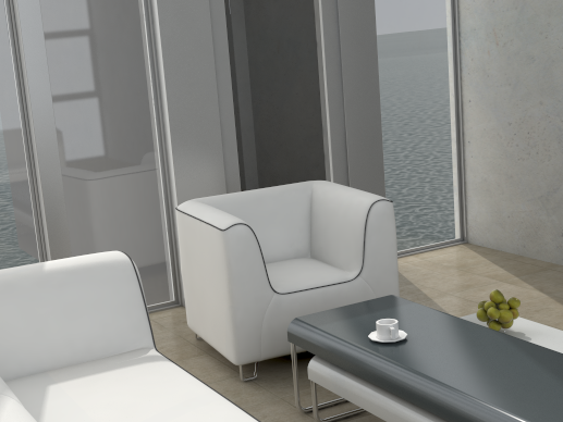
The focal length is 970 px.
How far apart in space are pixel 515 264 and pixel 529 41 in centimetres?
127

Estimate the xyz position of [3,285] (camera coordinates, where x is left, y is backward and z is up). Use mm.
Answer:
(978, -3338, -262)

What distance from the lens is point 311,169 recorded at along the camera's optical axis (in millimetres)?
5605

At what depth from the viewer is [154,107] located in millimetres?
5163

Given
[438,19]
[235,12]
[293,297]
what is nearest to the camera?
[293,297]

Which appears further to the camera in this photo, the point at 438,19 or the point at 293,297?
the point at 438,19

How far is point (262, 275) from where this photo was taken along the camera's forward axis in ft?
13.4

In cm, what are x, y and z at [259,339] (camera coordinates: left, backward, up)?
(9, -411, -55)

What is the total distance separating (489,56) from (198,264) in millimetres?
2492

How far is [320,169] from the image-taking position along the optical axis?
5635 mm

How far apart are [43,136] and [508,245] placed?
9.50 feet

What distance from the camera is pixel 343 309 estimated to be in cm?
376

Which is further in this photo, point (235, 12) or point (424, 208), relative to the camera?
point (424, 208)

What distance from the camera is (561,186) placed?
5.52 meters

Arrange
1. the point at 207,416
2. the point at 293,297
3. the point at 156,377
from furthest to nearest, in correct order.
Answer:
the point at 293,297 > the point at 156,377 > the point at 207,416

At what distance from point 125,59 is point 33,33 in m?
0.55

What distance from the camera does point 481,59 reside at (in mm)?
5917

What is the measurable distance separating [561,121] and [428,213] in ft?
3.53

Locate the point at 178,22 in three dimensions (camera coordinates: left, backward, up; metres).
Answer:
(0.54, -5.05, 0.99)

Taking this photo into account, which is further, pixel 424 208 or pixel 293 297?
pixel 424 208

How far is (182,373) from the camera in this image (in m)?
3.22

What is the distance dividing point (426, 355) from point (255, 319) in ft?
3.48

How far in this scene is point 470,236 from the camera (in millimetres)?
6270
